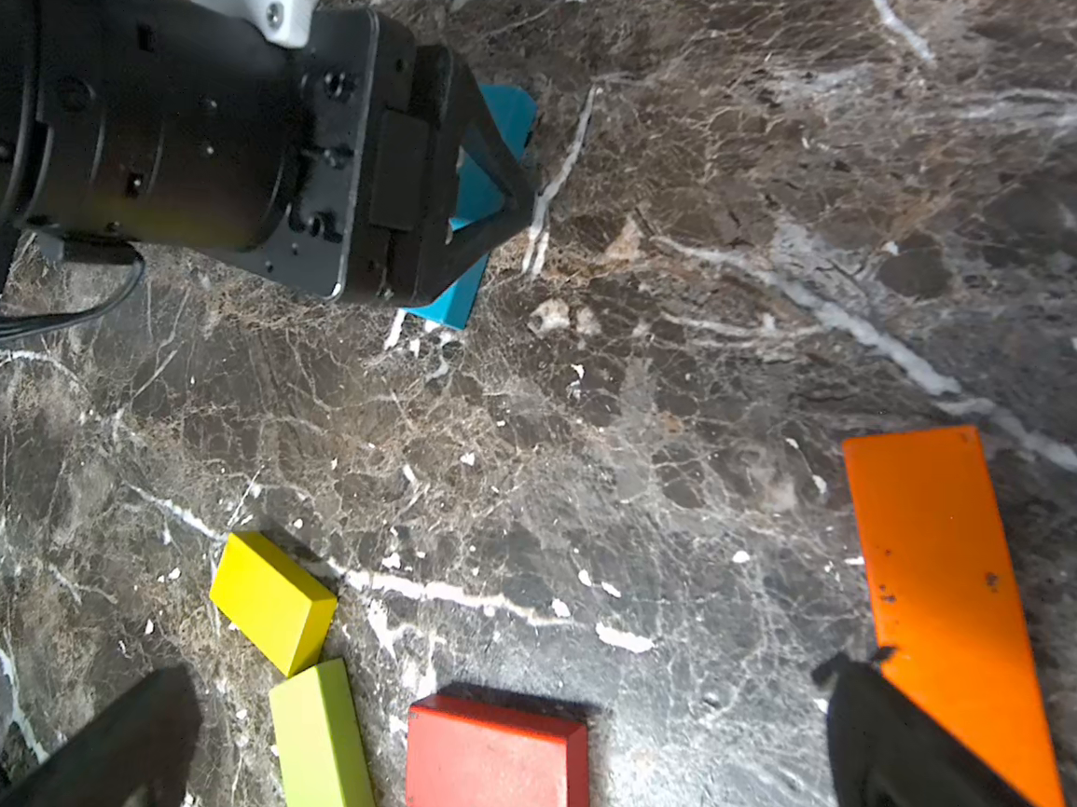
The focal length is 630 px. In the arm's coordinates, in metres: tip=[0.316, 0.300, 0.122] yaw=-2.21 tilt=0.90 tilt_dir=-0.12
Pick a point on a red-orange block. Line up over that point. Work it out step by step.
Red-orange block: pixel (499, 765)
Where the gripper would land: (701, 622)
Gap right in the picture: about -0.062 m
Gap up in the picture: about -0.041 m
Picture right, in the arm's axes = (cos(yaw), sin(yaw)) = (cos(-2.21), sin(-2.21)) = (-0.597, -0.803)
Picture up, in the arm's axes = (-sin(yaw), cos(yaw)) = (0.803, -0.597)
Move = gap right * picture right + gap up * picture up = -0.062 * (-0.597, -0.803) + (-0.041) * (0.803, -0.597) = (0.004, 0.074) m
Target = tip + move = (0.316, 0.300) + (0.004, 0.074) = (0.320, 0.374) m
Distance to move = sqrt(0.004^2 + 0.074^2) = 0.074 m
Lined up to begin with (within 0.02 m)? 0.074 >= 0.02, so no
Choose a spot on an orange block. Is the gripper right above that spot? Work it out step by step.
Orange block: pixel (952, 630)
Where the gripper would land: (701, 622)
Gap right in the picture: about 0.061 m
Gap up in the picture: about 0.004 m
Picture right, in the arm's axes = (cos(yaw), sin(yaw)) = (cos(-2.21), sin(-2.21)) = (-0.597, -0.803)
Picture up, in the arm's axes = (-sin(yaw), cos(yaw)) = (0.803, -0.597)
Move = gap right * picture right + gap up * picture up = 0.061 * (-0.597, -0.803) + 0.004 * (0.803, -0.597) = (-0.033, -0.051) m
Target = tip + move = (0.316, 0.300) + (-0.033, -0.051) = (0.283, 0.249) m
Distance to move = sqrt((-0.033)^2 + (-0.051)^2) = 0.061 m
Lined up (within 0.02 m)? 0.061 >= 0.02, so no
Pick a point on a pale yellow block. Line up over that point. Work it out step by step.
Pale yellow block: pixel (275, 602)
Where the gripper would land: (701, 622)
Gap right in the picture: about -0.170 m
Gap up in the picture: about -0.003 m
Picture right, in the arm's axes = (cos(yaw), sin(yaw)) = (cos(-2.21), sin(-2.21)) = (-0.597, -0.803)
Picture up, in the arm's axes = (-sin(yaw), cos(yaw)) = (0.803, -0.597)
Move = gap right * picture right + gap up * picture up = -0.170 * (-0.597, -0.803) + (-0.003) * (0.803, -0.597) = (0.099, 0.138) m
Target = tip + move = (0.316, 0.300) + (0.099, 0.138) = (0.415, 0.438) m
Distance to move = sqrt(0.099^2 + 0.138^2) = 0.170 m
Lined up to begin with (within 0.02 m)? 0.170 >= 0.02, so no
